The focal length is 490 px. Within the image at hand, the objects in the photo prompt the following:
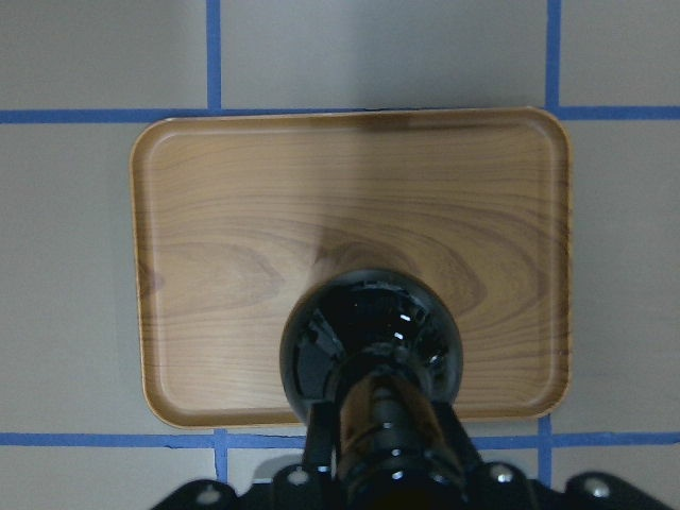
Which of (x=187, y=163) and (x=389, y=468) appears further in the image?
(x=187, y=163)

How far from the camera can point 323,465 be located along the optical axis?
0.12 meters

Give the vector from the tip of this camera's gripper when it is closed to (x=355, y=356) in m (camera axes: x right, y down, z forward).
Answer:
(-0.008, -0.024, 0.005)

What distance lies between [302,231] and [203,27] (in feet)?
0.53

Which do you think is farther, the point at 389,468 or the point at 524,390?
the point at 524,390

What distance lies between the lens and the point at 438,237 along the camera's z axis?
1.171 feet

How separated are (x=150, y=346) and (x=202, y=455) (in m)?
0.09

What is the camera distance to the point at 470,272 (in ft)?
1.18

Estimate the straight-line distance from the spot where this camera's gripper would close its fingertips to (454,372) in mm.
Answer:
44

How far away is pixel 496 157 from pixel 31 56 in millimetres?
342

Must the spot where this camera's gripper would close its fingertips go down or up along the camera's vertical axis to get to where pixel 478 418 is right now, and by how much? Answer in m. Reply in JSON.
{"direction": "down", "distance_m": 0.062}

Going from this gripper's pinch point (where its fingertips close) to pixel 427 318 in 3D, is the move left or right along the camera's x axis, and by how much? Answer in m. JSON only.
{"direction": "right", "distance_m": 0.019}

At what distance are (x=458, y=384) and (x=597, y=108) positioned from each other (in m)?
0.26

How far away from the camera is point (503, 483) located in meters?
0.11

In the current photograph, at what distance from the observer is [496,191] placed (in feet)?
1.16

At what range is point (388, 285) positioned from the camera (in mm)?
186

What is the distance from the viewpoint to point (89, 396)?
369mm

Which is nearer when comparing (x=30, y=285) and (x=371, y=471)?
(x=371, y=471)

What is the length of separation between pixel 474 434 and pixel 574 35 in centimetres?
30.0

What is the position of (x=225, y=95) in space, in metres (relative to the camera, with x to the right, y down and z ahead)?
(-0.085, -0.114, 0.353)

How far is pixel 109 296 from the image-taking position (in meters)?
0.36

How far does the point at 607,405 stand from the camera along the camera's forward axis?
36.9cm

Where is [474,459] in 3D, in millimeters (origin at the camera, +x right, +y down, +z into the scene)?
(33, 52, 124)

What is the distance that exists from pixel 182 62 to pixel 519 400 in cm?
34.8

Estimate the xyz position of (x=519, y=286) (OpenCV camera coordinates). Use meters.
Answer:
(0.127, 0.024, 0.359)
